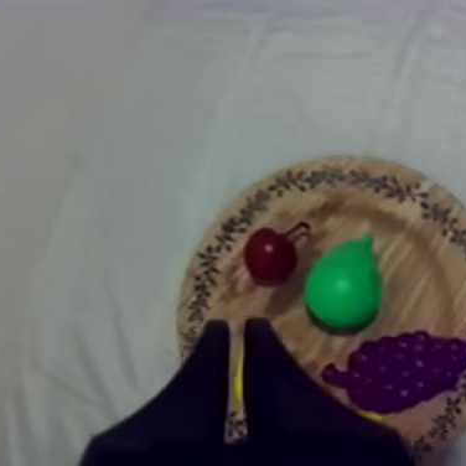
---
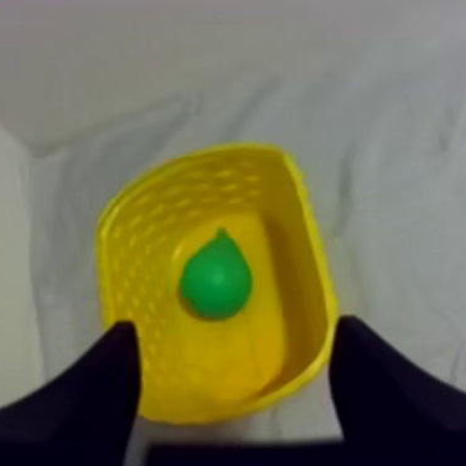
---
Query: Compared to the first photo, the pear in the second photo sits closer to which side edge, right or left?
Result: left
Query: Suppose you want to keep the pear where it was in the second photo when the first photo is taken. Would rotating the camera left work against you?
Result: yes
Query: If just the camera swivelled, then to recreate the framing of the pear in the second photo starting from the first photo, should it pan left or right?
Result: right
